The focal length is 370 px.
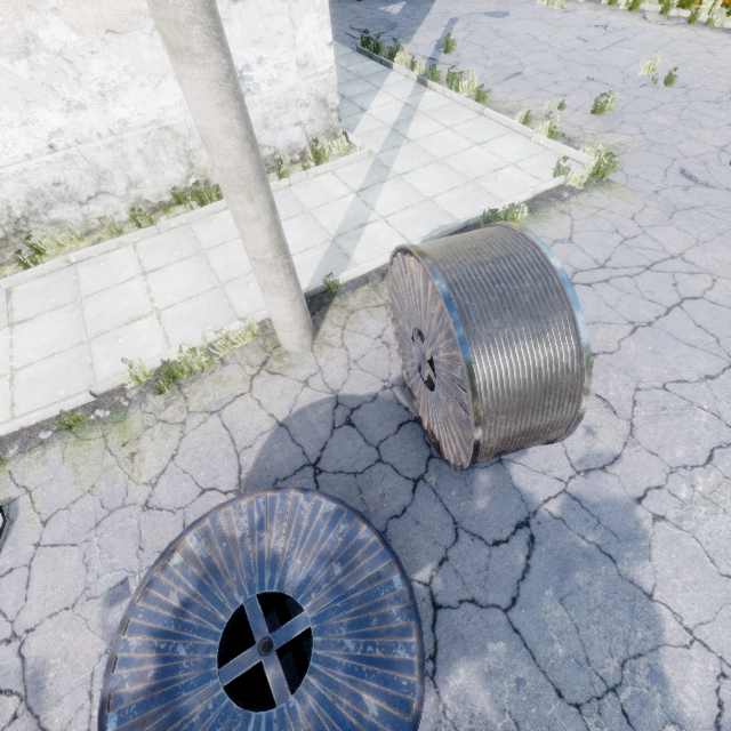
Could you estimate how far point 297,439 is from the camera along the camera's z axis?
13.7 feet

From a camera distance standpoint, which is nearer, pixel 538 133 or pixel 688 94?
pixel 538 133

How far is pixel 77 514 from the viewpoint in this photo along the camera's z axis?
12.7 ft

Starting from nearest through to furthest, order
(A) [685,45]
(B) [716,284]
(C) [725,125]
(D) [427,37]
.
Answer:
(B) [716,284] → (C) [725,125] → (A) [685,45] → (D) [427,37]

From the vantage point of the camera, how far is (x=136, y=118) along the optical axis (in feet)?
19.4

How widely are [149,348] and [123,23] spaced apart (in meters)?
4.60

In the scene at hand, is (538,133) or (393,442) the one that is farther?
(538,133)

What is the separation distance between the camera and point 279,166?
7.05m

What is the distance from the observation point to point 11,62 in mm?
4879

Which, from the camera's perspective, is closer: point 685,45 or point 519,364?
point 519,364

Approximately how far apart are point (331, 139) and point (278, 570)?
8119 mm

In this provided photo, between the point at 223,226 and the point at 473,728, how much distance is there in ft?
24.2

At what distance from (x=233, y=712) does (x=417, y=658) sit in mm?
1170

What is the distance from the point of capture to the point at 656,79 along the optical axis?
28.6ft

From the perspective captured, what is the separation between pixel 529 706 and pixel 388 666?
4.60 feet

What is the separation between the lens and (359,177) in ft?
23.9

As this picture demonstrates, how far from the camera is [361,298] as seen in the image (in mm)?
5379

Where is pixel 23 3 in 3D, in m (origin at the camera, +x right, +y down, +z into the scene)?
(-4.31, -4.56, 4.61)

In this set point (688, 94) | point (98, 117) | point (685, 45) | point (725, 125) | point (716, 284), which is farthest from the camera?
point (685, 45)

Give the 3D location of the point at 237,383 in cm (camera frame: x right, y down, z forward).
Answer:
(-164, 23, 467)

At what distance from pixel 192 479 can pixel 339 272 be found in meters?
3.54

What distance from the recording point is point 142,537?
145 inches

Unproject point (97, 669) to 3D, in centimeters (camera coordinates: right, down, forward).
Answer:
(-227, 258, 310)
